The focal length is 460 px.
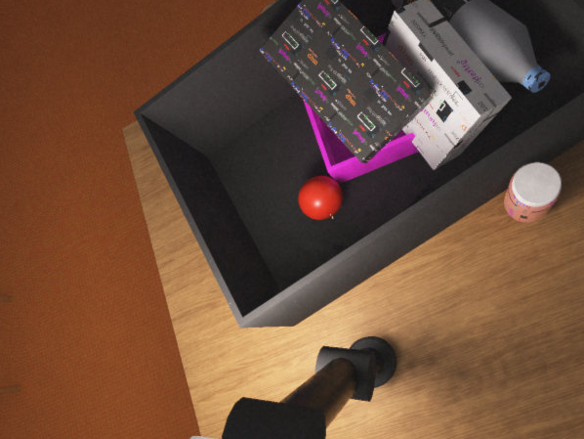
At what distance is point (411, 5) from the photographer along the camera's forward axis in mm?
650

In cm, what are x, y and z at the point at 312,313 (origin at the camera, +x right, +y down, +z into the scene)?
(3.5, 16.4, 81.1)

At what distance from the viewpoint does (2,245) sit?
2172 mm

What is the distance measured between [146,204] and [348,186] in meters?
0.437

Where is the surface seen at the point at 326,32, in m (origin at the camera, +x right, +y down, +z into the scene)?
(0.050, -0.271, 0.670)

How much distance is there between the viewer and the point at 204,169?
35.02 inches

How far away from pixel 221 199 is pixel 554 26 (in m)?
0.600

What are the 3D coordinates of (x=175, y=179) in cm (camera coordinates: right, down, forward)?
(-18.0, -6.2, 72.2)

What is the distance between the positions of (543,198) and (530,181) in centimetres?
3.0

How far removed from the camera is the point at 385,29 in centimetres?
88.7

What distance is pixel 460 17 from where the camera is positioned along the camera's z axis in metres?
0.655

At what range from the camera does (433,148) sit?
0.722 m

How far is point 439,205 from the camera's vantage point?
614mm

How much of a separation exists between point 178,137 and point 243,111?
13.3 centimetres

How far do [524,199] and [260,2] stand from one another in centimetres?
166.7

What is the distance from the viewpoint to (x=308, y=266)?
0.842 m

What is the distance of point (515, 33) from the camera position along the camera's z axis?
0.610m
